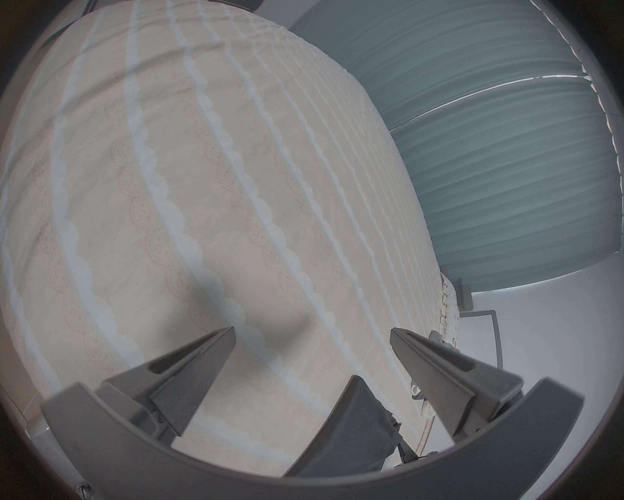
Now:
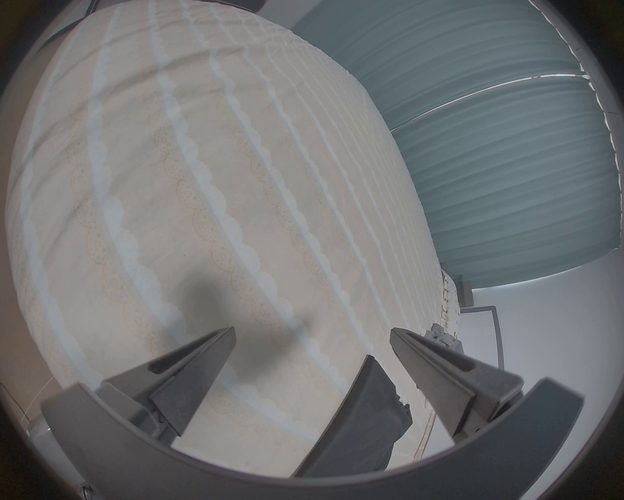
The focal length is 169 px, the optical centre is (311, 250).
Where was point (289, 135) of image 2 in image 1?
[268, 136]
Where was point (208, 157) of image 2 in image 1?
[167, 168]
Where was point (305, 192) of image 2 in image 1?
[283, 201]
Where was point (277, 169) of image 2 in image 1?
[249, 176]
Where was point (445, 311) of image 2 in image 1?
[443, 316]
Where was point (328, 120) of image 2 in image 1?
[319, 119]
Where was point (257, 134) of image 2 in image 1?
[228, 136]
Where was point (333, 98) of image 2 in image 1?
[326, 96]
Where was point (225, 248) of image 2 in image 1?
[181, 274]
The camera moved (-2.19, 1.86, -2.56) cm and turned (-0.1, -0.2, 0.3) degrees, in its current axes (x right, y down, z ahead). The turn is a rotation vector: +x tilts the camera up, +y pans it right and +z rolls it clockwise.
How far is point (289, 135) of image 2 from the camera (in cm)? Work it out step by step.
In image 1: (268, 136)
Lens distortion: too large to triangulate
Depth ≈ 20.4 cm
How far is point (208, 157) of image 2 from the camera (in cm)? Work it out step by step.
In image 1: (167, 168)
Lens distortion: too large to triangulate
Depth ≈ 12.6 cm
